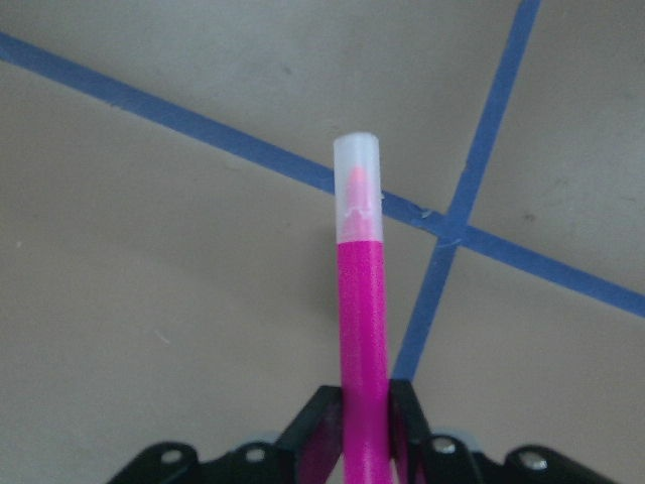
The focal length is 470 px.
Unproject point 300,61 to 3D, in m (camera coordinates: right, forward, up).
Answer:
(-0.010, 0.200, 0.077)

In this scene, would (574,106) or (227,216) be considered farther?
(574,106)

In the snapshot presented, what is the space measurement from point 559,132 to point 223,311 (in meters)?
0.17

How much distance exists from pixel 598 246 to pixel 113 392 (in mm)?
217

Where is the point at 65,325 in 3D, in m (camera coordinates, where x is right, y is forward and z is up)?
(-0.099, 0.178, -0.032)

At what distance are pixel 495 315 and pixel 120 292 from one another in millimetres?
156

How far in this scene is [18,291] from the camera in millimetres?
176

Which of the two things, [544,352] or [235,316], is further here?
[544,352]

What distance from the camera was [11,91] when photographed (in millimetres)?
181

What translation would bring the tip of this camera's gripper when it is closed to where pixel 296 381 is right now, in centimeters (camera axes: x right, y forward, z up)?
(-2.3, 2.9, 0.1)

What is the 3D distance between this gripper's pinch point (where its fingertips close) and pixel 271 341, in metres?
0.05

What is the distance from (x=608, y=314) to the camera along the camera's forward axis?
0.702 feet

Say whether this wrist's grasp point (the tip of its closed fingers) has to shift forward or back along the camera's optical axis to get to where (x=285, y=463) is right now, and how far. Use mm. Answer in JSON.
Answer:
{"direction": "back", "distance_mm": 52}

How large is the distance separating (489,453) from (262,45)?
19.8 centimetres

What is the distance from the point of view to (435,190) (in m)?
0.20

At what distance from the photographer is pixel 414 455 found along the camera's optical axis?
0.12 metres

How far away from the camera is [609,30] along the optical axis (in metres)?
0.23

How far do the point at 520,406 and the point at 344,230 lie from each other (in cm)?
11.8

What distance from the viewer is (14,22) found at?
0.600 feet

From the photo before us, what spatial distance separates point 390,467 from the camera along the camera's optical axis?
14.4cm

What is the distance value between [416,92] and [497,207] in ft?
0.20

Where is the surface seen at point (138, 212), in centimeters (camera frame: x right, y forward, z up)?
(-7.3, 18.5, 1.2)

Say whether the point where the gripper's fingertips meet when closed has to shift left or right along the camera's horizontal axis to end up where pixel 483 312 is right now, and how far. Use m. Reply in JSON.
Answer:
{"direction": "right", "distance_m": 0.057}

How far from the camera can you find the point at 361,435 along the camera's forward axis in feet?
0.47
